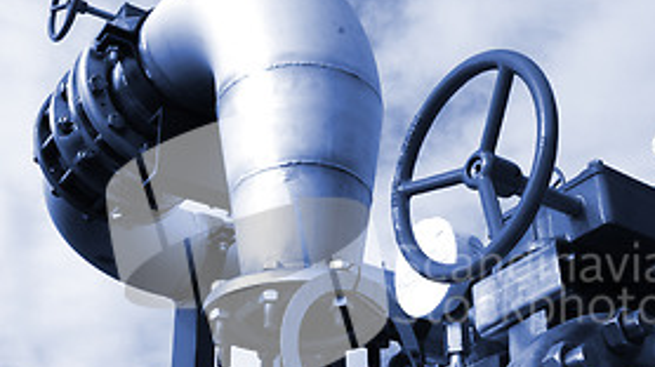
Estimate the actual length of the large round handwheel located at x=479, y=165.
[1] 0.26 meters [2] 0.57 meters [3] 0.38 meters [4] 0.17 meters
[3] 0.38 meters

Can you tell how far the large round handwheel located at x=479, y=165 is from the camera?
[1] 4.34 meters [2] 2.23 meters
[2] 2.23 meters

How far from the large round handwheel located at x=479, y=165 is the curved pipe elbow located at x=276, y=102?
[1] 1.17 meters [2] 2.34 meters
[1] 1.17 meters

